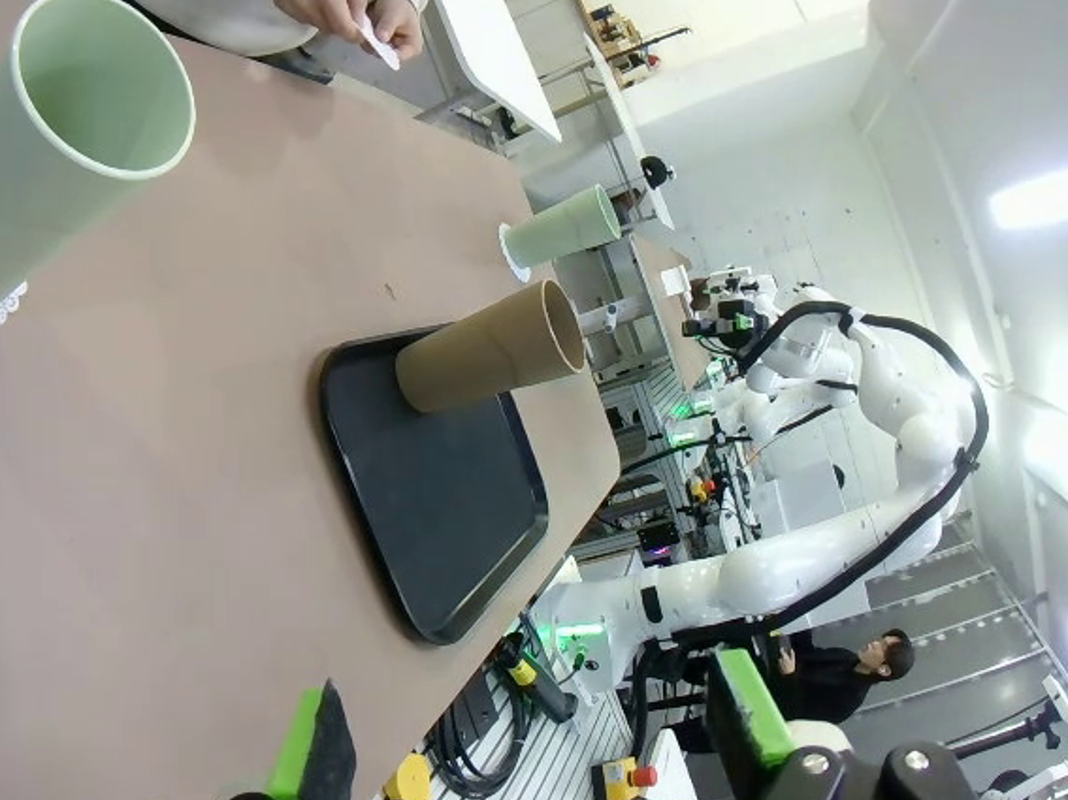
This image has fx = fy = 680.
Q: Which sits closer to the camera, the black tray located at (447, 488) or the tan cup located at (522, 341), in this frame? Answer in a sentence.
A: From the camera's viewpoint, the closer of the black tray located at (447, 488) and the tan cup located at (522, 341) is the tan cup.
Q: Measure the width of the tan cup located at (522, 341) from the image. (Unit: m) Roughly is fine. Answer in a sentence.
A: To fit around the tan cup located at (522, 341), the fingers should spread 0.07 m.
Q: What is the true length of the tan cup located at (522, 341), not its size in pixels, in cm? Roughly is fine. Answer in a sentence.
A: At full length, the tan cup located at (522, 341) measures close to 17 cm.
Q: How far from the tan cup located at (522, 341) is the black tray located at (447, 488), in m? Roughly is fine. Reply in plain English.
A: Straight-line distance, the black tray located at (447, 488) to the tan cup located at (522, 341): 0.17 m.
